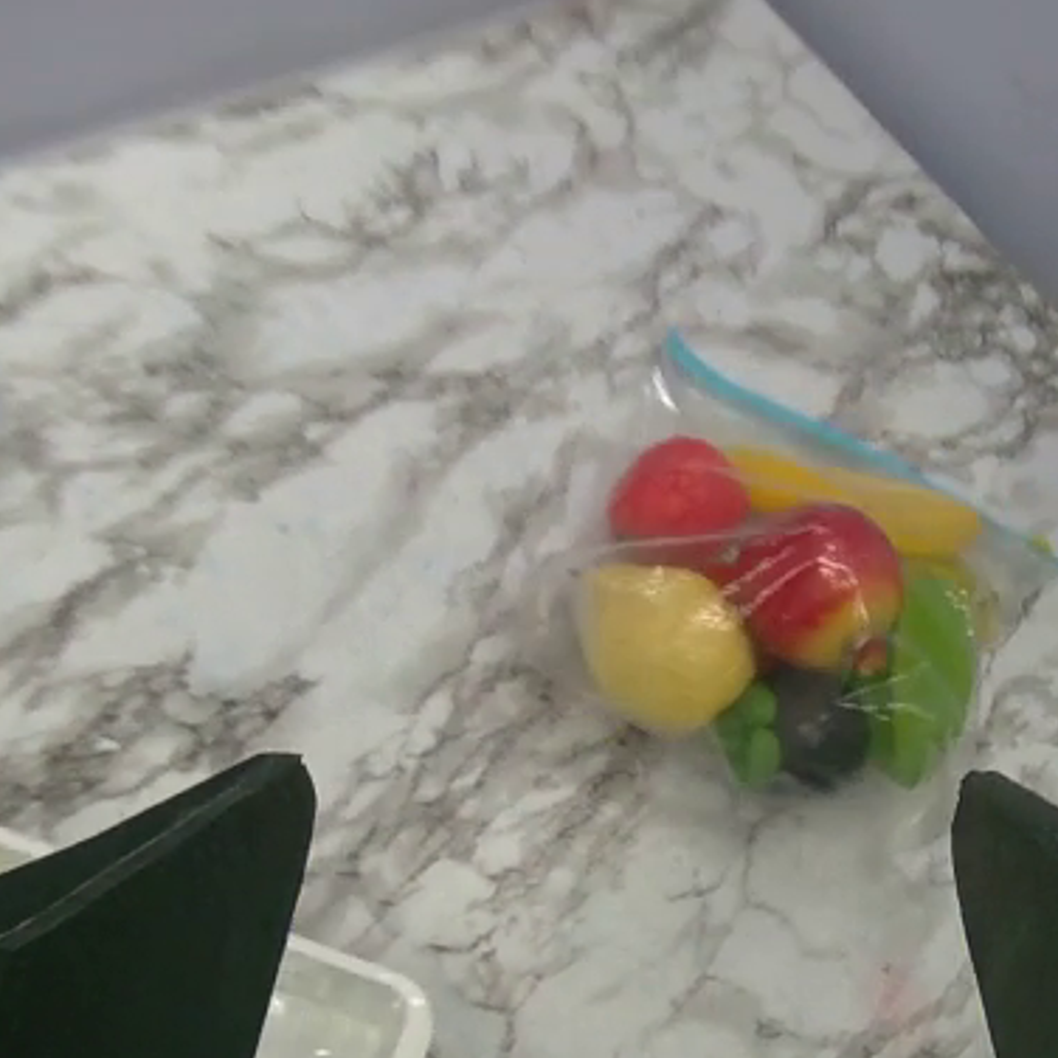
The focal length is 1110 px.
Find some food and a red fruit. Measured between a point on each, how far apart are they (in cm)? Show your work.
Food: at (665, 640), depth: about 47.2 cm
Red fruit: at (814, 583), depth: about 46.8 cm
Difference in the image plane: about 6.8 cm
Depth difference = 47.2 - 46.8 = 0.4 cm
Total distance = sqrt(difference in the image plane^2 + depth difference^2) = sqrt(6.8^2 + 0.4^2) = 6.8 cm
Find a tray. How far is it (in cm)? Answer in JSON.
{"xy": [344, 1039], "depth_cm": 45.1}
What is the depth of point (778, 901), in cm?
52.9
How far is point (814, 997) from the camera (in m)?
0.516
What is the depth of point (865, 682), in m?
0.485
